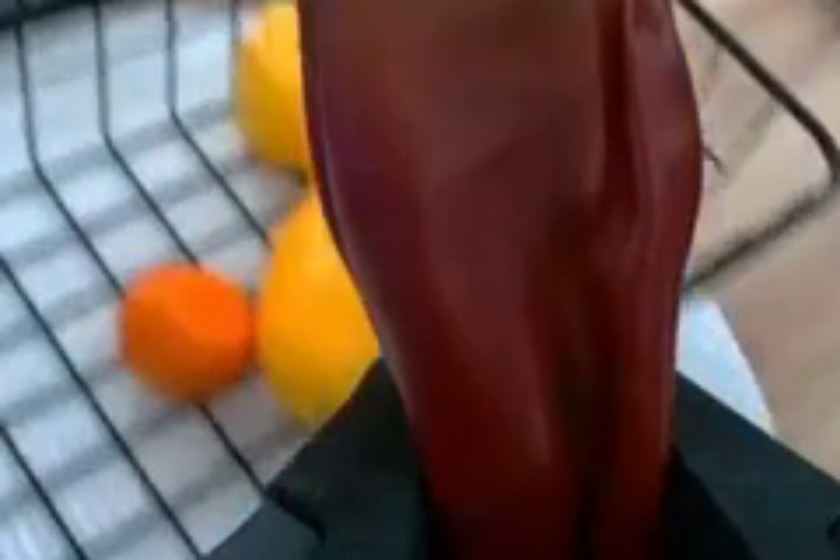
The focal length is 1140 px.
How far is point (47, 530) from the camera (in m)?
0.334
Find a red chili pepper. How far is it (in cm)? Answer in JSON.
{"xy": [488, 99], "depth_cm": 7.9}
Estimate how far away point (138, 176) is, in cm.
41.9
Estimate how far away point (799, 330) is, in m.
0.477
